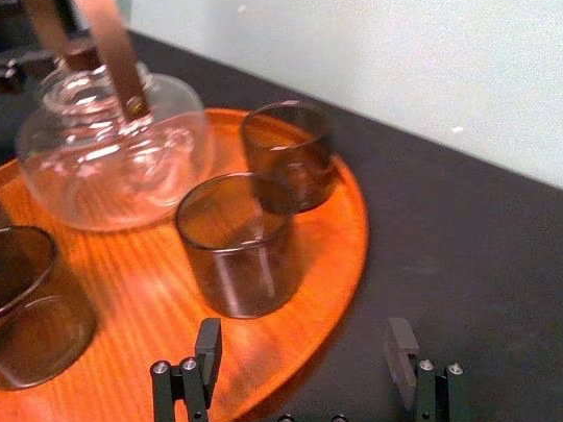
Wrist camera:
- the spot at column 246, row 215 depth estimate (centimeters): 27.0
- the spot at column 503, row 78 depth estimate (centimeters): 32.2
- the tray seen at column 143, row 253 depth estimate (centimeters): 29.5
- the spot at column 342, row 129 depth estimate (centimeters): 41.7
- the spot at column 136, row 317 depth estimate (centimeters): 25.3
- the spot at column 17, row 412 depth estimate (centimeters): 21.3
